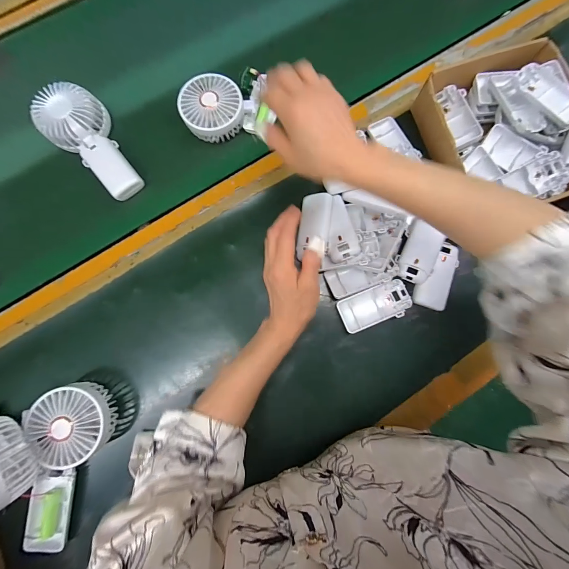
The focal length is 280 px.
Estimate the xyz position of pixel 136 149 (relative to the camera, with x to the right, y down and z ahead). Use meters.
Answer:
(-0.215, -0.203, 0.423)

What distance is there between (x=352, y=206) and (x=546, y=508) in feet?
1.09

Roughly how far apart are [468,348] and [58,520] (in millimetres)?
549

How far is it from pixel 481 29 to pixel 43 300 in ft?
2.57

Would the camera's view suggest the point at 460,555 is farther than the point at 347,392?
No

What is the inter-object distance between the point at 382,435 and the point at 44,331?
443 mm

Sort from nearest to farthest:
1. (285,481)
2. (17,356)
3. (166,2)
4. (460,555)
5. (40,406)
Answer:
(460,555)
(285,481)
(40,406)
(17,356)
(166,2)

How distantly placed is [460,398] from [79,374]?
49.6 cm

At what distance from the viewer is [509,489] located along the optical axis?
180 millimetres

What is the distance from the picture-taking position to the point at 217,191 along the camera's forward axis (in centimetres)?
40.9

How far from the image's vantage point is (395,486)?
24.4cm

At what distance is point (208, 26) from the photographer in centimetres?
46.7

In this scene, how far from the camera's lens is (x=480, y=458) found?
0.20 metres

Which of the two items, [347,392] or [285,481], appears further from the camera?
[347,392]

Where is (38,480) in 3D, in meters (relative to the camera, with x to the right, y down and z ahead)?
(-0.292, 0.231, 0.375)

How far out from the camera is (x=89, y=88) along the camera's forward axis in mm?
431

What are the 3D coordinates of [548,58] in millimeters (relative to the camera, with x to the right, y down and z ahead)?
(361, -309, 347)

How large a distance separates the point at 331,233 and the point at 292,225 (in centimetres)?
6.9

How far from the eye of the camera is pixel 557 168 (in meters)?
0.35

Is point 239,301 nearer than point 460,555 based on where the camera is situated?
No

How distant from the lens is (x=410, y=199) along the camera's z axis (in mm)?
251

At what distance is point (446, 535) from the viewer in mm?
179

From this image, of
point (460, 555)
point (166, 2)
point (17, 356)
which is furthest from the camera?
point (166, 2)
